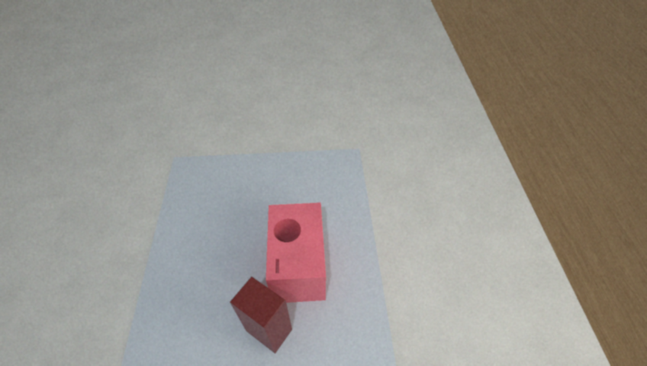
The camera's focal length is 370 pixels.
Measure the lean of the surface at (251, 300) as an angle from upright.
90°.
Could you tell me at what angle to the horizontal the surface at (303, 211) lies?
0°.
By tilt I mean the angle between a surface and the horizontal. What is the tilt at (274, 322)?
89°.
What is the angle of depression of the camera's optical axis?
52°.
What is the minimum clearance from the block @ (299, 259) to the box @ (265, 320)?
1.2cm.
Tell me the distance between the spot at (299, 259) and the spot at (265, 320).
9.0cm.
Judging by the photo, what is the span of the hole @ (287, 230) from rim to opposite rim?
3.5cm.
